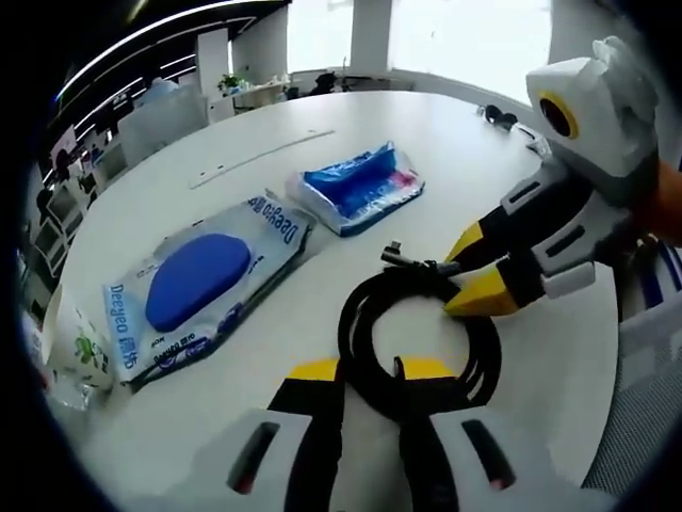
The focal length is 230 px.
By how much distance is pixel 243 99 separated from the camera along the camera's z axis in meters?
3.208

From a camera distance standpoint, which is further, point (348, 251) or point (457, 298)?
point (348, 251)

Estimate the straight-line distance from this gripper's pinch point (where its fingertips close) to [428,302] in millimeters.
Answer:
62

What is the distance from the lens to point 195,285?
13.9cm

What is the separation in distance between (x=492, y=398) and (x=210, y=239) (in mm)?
253

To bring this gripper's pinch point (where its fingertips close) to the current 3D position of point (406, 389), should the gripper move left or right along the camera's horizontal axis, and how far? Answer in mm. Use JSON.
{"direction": "right", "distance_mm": 19}

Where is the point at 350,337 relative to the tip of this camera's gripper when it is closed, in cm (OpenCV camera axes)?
(-0.5, -0.5, 0.7)

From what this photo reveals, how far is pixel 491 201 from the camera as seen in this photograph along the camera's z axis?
0.252m

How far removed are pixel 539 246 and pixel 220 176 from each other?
382 mm

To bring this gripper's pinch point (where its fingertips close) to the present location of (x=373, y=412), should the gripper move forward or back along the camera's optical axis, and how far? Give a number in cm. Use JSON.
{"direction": "back", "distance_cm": 2.0}

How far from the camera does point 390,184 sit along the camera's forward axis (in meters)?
0.242

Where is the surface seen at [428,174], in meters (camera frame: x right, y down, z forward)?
(0.091, -0.121, 0.284)

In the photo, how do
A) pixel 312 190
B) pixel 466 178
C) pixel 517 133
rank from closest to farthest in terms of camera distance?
pixel 312 190
pixel 466 178
pixel 517 133

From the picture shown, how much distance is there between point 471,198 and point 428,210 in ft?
0.245

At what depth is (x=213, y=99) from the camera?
1.978 metres

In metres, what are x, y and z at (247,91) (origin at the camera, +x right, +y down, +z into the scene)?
(-1.507, -2.248, 2.030)

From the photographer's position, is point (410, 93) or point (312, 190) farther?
point (410, 93)

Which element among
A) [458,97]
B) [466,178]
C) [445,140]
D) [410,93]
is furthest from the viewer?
[458,97]

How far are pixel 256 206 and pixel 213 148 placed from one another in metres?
0.347

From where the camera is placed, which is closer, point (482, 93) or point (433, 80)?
point (482, 93)

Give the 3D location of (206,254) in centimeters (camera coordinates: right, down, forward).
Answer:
(-13.3, -0.7, 15.9)

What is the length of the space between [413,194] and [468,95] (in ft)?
7.373

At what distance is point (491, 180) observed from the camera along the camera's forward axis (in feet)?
0.966

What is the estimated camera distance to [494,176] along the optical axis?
1.011 ft

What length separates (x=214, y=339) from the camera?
0.121 metres

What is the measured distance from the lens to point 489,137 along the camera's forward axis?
1.660ft

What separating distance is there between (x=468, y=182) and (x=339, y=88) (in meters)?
2.745
